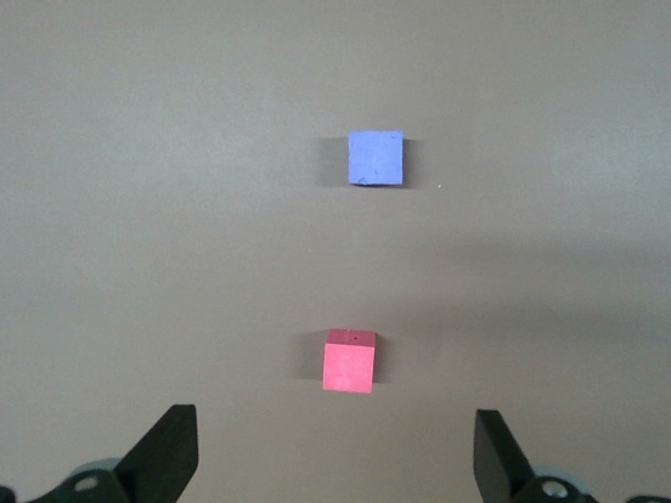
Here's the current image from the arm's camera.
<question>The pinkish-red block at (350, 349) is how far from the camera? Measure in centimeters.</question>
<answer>56.5 centimeters.</answer>
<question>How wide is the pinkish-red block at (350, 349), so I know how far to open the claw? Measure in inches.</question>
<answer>2.3 inches.</answer>
